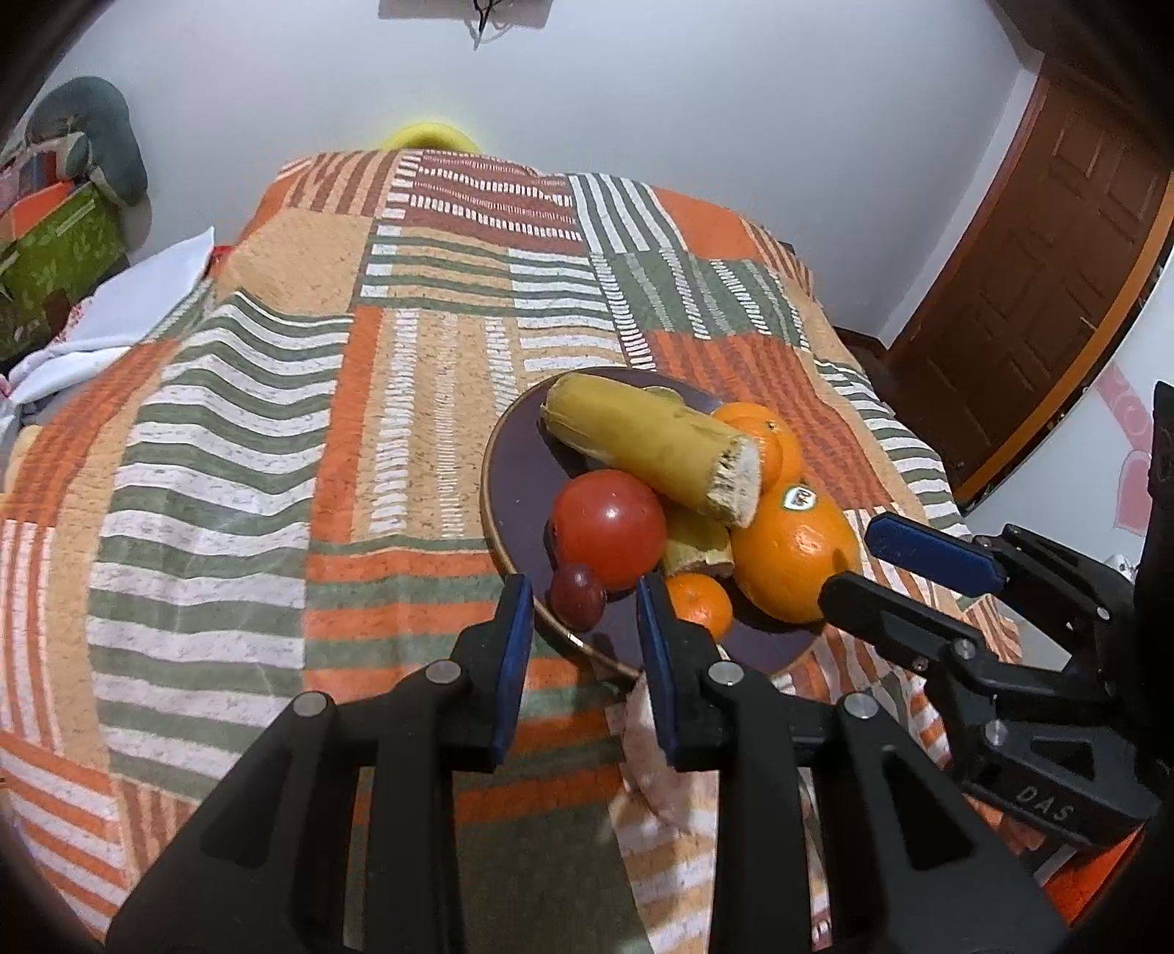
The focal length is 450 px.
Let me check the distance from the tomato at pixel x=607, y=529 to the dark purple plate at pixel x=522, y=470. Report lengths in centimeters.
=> 5.8 cm.
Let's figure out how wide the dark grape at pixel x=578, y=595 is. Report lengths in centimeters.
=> 2.4 cm.
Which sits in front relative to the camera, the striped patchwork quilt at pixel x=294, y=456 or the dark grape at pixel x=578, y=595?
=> The dark grape.
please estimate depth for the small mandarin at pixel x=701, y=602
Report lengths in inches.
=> 6.6 in.
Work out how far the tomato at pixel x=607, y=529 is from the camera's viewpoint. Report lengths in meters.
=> 0.166 m.
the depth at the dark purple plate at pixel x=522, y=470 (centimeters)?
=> 20.5 cm.
